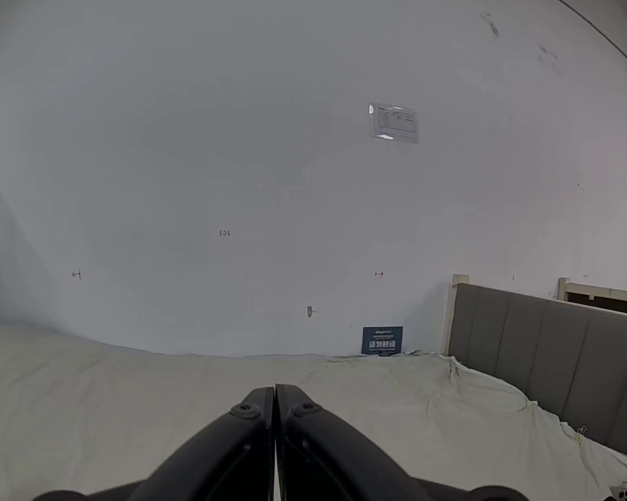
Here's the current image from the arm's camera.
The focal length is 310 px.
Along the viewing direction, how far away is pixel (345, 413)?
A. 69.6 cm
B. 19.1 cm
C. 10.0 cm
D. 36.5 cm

A.

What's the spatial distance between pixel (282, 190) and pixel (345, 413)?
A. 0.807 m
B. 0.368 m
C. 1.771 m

A.

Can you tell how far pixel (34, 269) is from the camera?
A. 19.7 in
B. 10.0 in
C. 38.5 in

C.

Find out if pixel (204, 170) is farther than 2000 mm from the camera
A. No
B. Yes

A.

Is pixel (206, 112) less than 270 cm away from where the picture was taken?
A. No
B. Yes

B.

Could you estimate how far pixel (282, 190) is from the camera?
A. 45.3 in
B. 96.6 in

A.

